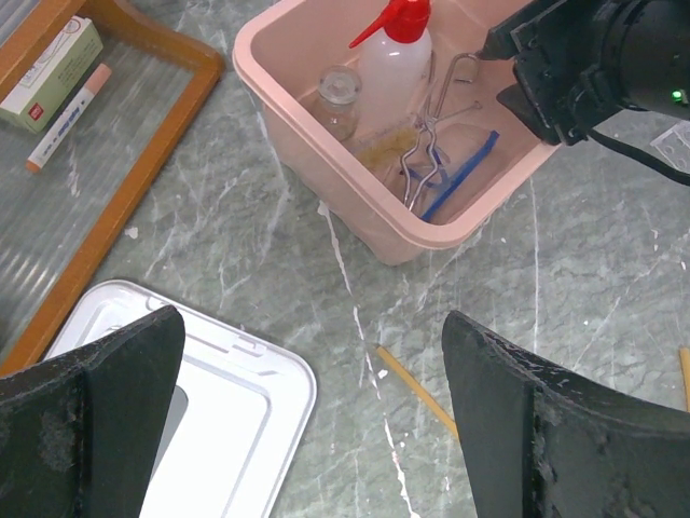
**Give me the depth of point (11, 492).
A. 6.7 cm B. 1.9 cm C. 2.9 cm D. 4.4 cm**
A.

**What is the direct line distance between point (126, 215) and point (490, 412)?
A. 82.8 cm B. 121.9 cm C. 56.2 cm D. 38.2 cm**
D.

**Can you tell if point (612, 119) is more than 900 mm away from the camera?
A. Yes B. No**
B.

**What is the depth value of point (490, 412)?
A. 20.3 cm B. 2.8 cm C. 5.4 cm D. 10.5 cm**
D.

